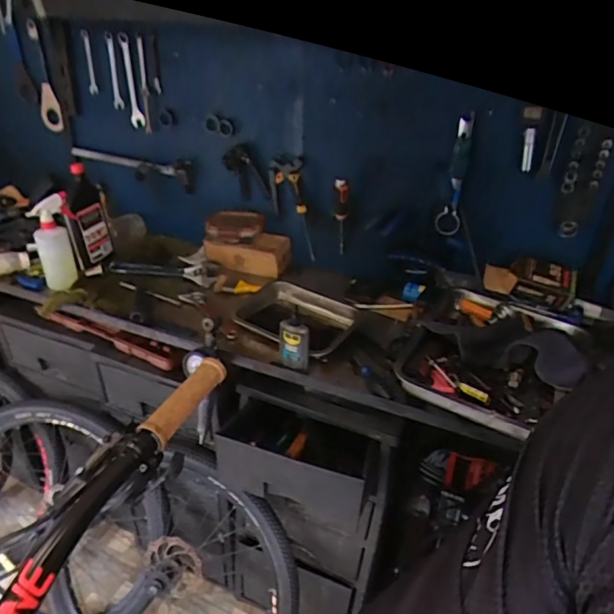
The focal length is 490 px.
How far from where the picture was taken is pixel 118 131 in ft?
4.43

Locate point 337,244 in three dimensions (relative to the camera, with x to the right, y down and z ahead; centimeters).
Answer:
(7.5, -15.2, 120.0)

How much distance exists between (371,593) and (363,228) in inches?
38.11

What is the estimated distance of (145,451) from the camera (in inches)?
20.48

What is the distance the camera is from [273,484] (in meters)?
0.96

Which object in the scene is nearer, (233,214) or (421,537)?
(233,214)

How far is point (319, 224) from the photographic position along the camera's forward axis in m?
1.18

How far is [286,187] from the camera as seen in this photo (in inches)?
46.15

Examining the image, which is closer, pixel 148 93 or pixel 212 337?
pixel 212 337

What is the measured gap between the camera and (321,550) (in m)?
1.16

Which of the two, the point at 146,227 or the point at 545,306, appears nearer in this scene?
the point at 545,306

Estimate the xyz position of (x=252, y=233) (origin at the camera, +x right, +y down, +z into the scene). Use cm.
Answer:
(-13.6, -18.1, 121.2)

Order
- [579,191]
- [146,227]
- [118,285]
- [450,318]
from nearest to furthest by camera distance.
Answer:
[579,191]
[450,318]
[118,285]
[146,227]

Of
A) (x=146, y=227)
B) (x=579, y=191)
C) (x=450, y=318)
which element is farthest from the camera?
(x=146, y=227)

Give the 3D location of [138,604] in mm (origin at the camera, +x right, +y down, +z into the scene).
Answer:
(-413, 728, 1202)

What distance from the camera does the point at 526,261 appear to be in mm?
1028

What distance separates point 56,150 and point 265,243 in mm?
763

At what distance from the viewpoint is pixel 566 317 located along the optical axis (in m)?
1.01

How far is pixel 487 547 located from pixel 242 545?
1087 mm

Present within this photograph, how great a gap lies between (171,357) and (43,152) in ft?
2.86

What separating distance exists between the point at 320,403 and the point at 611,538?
2.673 ft

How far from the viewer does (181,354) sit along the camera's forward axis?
3.542ft

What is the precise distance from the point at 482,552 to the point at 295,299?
2.880 feet
